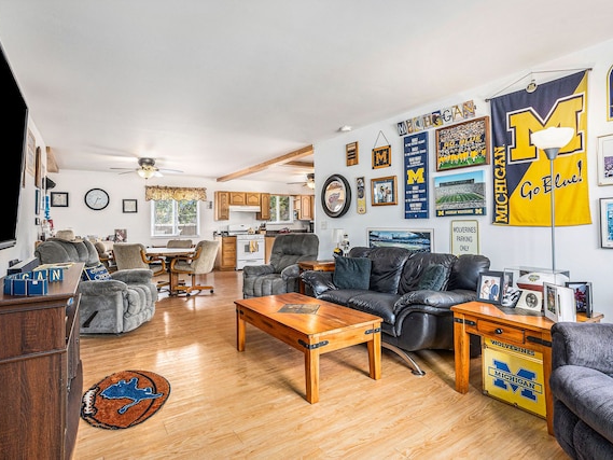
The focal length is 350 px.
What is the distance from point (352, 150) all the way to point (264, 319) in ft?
9.26

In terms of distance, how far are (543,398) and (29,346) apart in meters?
2.63

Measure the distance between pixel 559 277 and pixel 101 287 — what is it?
12.8ft

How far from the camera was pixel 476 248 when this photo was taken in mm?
3350

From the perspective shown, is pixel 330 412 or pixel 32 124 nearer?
pixel 330 412

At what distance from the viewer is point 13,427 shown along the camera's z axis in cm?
132

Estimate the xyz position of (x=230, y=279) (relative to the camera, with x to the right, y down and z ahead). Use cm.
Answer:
(-161, 104, 726)

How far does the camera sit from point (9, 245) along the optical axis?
209 cm

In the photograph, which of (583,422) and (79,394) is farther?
(79,394)

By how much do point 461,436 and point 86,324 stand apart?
345cm

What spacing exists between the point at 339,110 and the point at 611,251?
107 inches

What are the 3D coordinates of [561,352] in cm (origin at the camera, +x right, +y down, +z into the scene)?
(124, 59, 169)

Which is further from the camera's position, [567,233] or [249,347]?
[249,347]

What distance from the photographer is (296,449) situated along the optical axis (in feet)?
5.89

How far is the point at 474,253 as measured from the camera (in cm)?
336

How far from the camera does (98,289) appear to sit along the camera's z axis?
3.46 metres

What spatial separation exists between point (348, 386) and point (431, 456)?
0.82 meters

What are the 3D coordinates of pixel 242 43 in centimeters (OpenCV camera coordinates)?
(-44, -129, 240)

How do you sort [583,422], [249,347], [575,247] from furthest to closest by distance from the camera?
[249,347]
[575,247]
[583,422]

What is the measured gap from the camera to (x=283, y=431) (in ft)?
6.40

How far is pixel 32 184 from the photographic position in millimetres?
3857

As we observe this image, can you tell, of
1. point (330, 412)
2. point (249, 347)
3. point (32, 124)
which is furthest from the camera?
point (32, 124)

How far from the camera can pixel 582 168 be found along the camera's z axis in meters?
2.64
